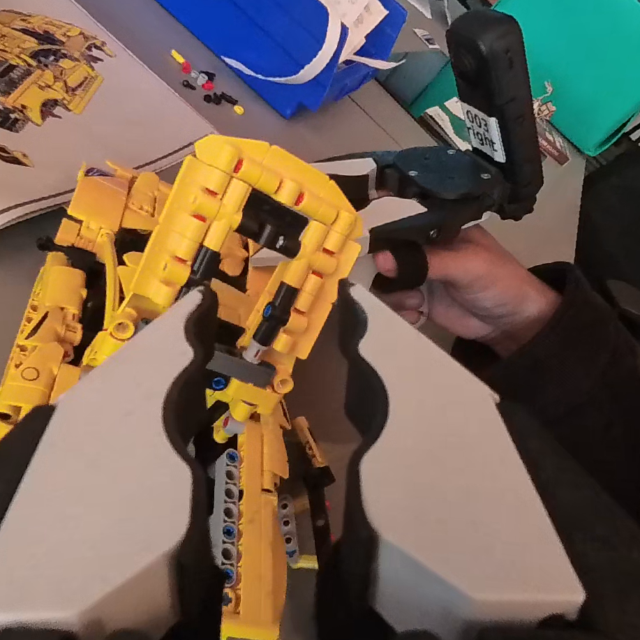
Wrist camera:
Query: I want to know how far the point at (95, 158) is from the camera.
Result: 0.348 m
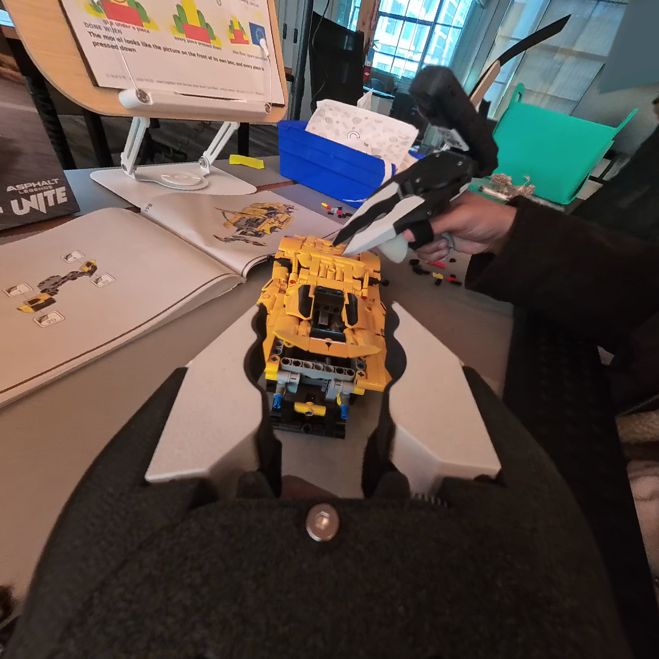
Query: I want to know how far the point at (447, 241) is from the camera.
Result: 0.347 m
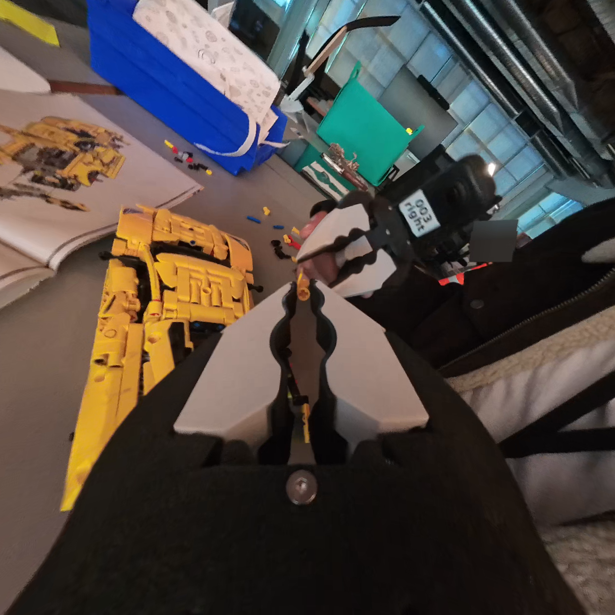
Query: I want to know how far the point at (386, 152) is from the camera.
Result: 1.235 m
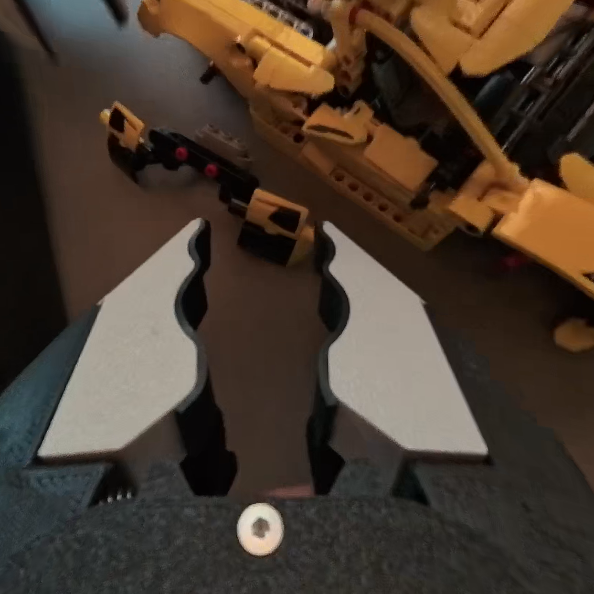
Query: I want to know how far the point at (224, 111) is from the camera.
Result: 0.189 m
